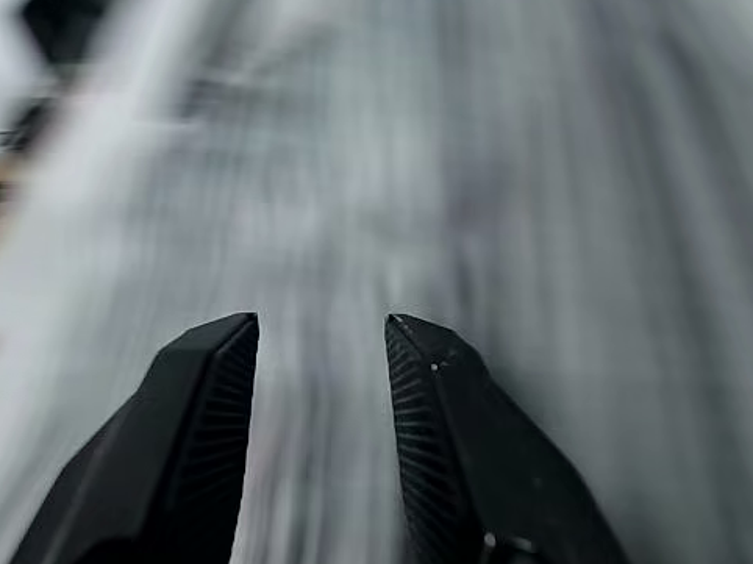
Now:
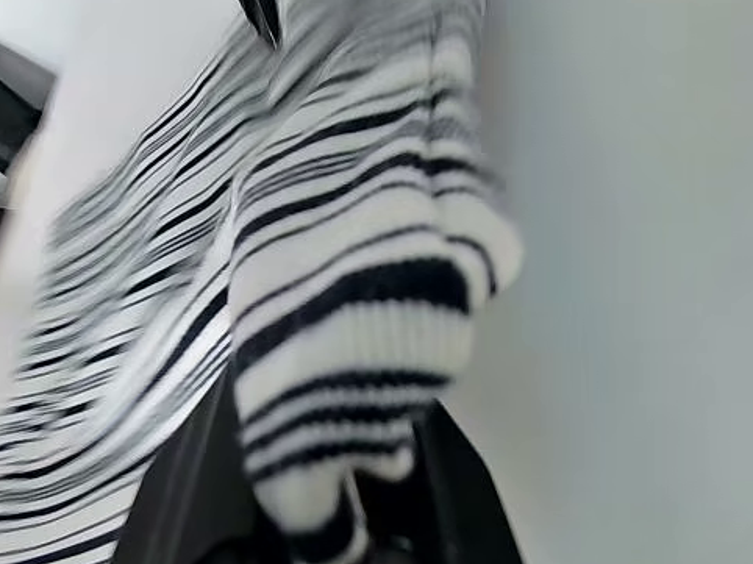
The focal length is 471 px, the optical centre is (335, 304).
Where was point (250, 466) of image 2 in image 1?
moved
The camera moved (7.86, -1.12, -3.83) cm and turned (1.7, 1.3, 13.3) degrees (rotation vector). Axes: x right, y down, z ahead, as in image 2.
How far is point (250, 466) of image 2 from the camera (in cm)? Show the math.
In image 1: it moved, so can't triangulate
Depth by eye ≈ 6.2 cm
